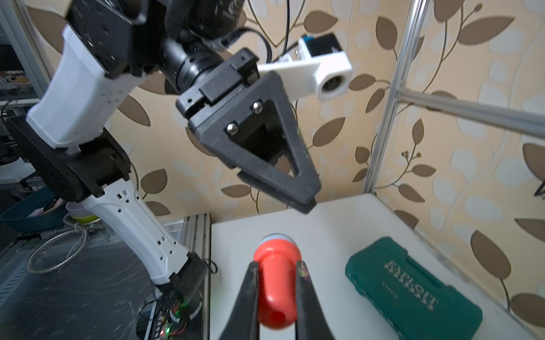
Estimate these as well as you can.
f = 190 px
The red stamp near x=277, y=288 vs the pale grey-white cap near x=277, y=237: is the first one nearer the camera? Answer yes or no.
Answer: yes
Work out how far the point at x=420, y=90 is from the camera's viewpoint. Answer in mm.
Answer: Maybe 648 millimetres.
Judge whether the green tool case near x=413, y=294 lies more than 700 millimetres away from the camera. Answer yes or no.
Answer: no
What's the distance to the point at x=90, y=41 from the camera position in mm?
Answer: I'd say 174 millimetres.
